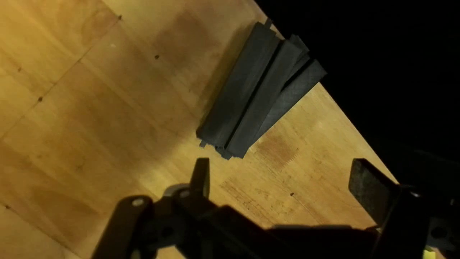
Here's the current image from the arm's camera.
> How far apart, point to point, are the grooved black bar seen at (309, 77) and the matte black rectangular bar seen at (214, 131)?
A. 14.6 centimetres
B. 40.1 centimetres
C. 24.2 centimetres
A
